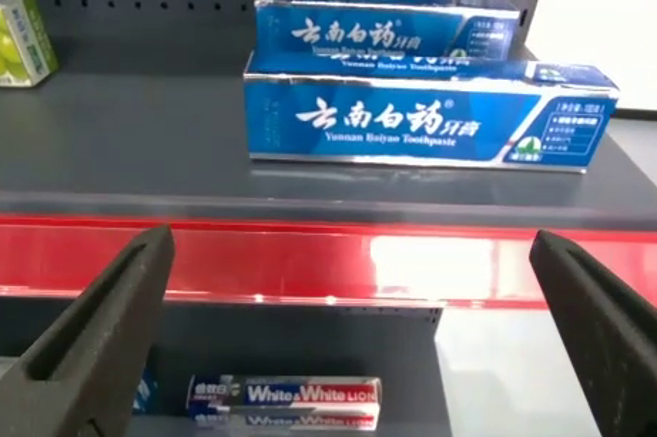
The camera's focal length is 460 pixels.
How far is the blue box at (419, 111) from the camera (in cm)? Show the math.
Actual span ~ 18.1 cm
Edges: (246, 106), (609, 117)
Span in pixels = sqrt((609 - 246)**2 + (117 - 106)**2) = 363 px
Distance = focal length * actual span / span in pixels = 460 * 18.1 / 363 = 22.9 cm
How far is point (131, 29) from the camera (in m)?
0.385
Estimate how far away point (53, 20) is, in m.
0.395
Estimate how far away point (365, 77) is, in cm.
21.7
